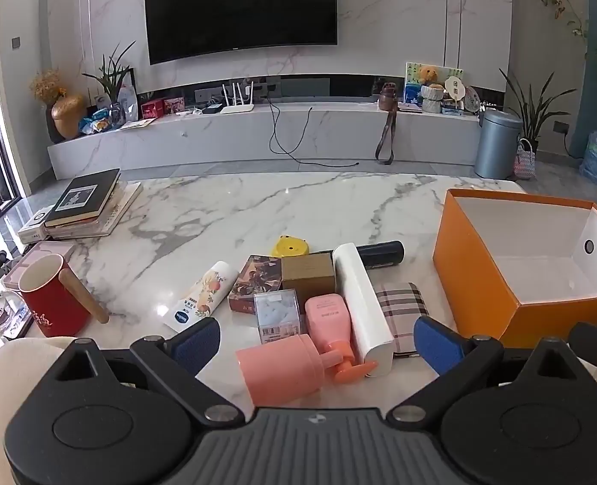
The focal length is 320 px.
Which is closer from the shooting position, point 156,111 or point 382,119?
point 382,119

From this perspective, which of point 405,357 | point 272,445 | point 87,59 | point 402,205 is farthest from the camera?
point 87,59

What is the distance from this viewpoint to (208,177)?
0.71 m

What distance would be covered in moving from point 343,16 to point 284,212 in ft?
5.29

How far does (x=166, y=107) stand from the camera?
191.0cm

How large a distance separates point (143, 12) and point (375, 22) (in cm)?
147.7

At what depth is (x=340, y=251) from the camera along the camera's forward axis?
0.37m

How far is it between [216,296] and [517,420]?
1.177 ft

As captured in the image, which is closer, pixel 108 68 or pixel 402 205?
pixel 402 205

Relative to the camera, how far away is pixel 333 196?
1.977 ft

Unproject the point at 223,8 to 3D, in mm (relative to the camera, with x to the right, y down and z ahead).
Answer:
(-456, -1355, 1457)

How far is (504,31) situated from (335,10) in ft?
3.65

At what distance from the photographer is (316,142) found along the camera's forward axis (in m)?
1.77

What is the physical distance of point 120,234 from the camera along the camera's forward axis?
538 mm

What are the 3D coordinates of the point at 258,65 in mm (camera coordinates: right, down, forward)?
(-260, -1085, 1747)

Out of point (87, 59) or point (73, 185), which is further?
point (87, 59)

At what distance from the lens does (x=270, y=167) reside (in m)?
1.76

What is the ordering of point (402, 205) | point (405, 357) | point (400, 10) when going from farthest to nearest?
point (400, 10)
point (402, 205)
point (405, 357)

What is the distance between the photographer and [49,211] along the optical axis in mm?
533

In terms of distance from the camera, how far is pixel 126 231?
543 millimetres

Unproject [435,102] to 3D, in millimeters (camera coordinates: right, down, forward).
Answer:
(803, -840, 1649)

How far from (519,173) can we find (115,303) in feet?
6.69

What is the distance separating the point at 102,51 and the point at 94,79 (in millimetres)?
231
